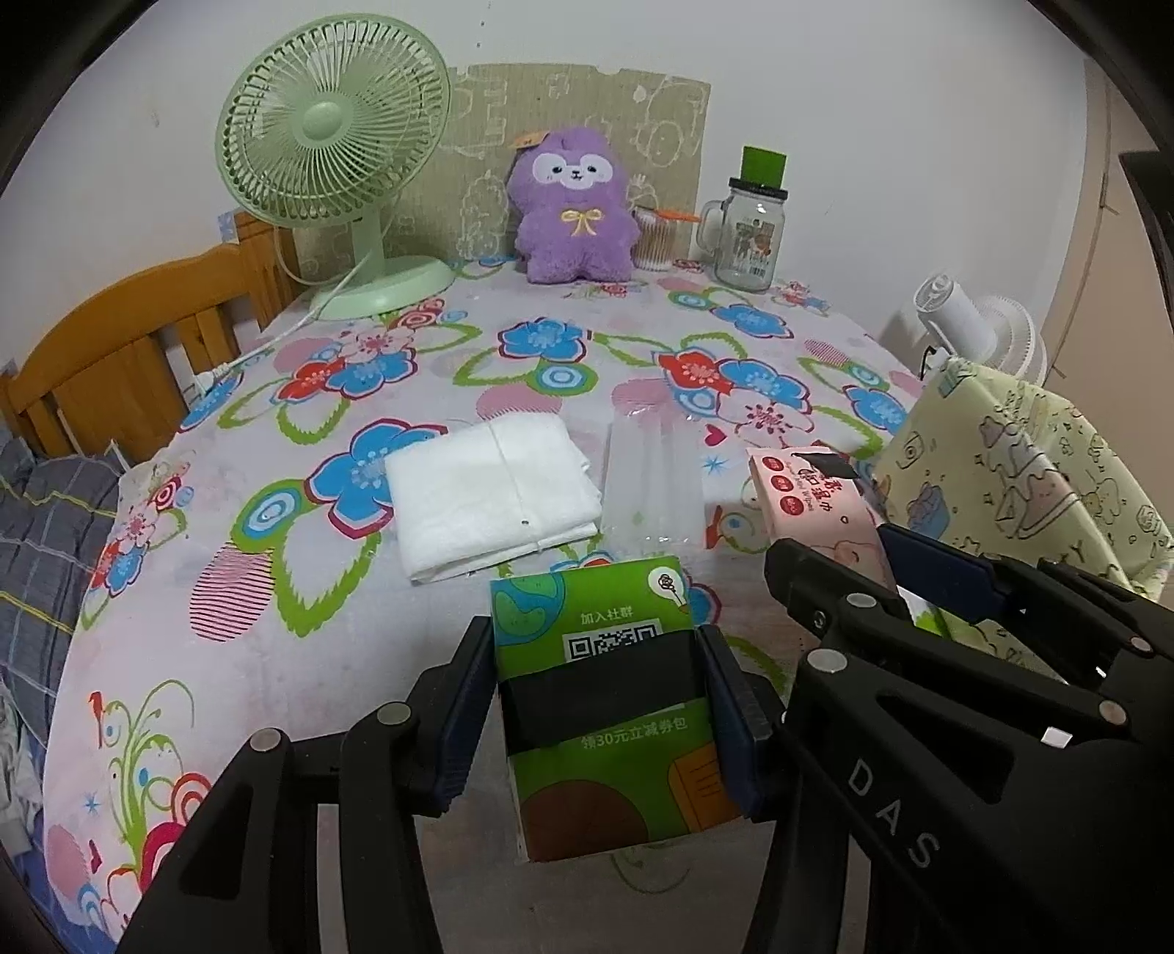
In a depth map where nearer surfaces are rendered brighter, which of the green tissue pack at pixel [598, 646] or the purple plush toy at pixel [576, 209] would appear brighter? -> the green tissue pack
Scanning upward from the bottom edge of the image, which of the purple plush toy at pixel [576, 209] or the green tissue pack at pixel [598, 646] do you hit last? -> the purple plush toy
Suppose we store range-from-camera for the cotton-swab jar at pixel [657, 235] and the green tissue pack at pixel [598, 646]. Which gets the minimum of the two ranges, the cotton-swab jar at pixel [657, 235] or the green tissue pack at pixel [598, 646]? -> the green tissue pack
